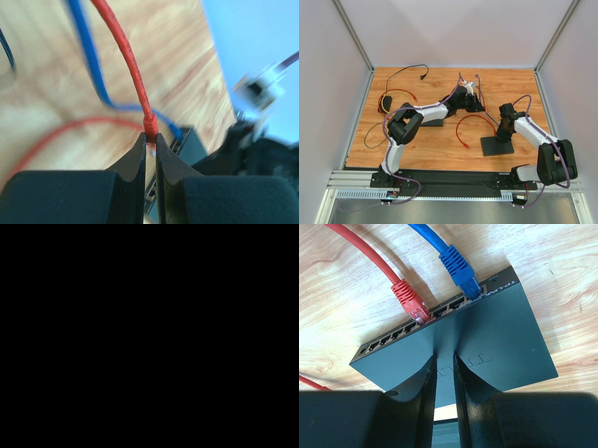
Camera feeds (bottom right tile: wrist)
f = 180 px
Depth reading at the red plug near [411, 301]?
12.4 centimeters
Looking from the camera, how much further away is the spot at pixel [481, 301] than the spot at pixel [408, 423]?
5.6 centimeters
Need depth of the blue plug near [462, 271] from the camera.
10.8 centimeters
distance camera the spot at pixel [553, 261]
11.5 centimeters
